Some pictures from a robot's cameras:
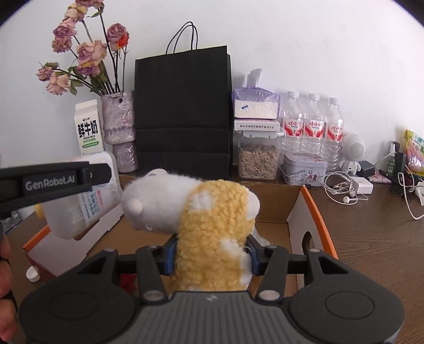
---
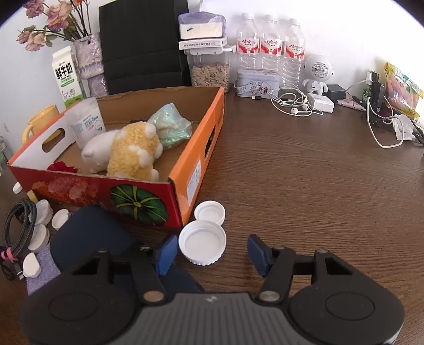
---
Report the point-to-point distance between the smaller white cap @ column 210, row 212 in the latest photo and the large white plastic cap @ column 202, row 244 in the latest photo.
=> 41 millimeters
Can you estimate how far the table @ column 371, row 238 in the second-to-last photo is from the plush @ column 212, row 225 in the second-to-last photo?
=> 315 millimeters
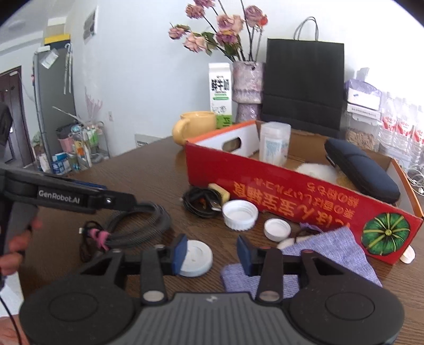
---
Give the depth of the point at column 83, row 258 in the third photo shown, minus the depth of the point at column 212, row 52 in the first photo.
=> -188 millimeters
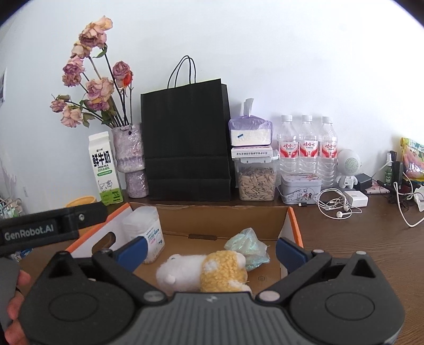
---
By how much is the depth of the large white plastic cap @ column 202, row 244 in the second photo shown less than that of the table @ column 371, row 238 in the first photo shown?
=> 87 millimeters
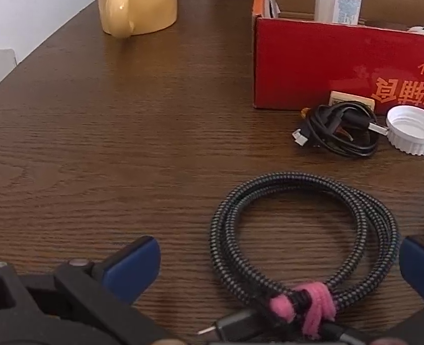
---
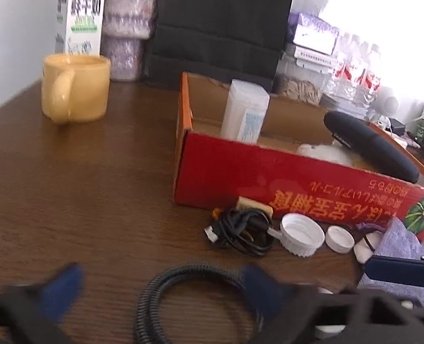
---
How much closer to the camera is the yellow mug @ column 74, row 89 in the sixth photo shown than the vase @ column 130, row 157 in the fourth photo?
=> 201 millimeters
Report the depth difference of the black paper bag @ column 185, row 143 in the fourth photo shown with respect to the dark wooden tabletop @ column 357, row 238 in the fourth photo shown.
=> 215 millimeters
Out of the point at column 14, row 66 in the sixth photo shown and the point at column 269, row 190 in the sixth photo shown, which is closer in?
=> the point at column 269, row 190 in the sixth photo shown
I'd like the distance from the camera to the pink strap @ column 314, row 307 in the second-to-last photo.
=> 130 millimeters
